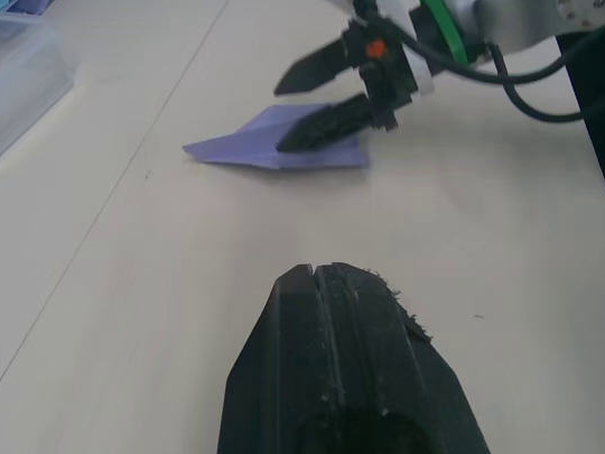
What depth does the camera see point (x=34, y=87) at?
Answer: 16.2 in
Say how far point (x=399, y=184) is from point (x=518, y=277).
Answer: 4.0 in
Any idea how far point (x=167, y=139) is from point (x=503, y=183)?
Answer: 10.9 in
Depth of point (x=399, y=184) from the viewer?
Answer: 12.9 in
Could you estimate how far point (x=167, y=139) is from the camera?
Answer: 15.2 in
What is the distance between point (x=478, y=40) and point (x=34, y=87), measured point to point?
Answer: 15.3 in
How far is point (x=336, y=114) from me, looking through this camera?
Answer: 12.0 in
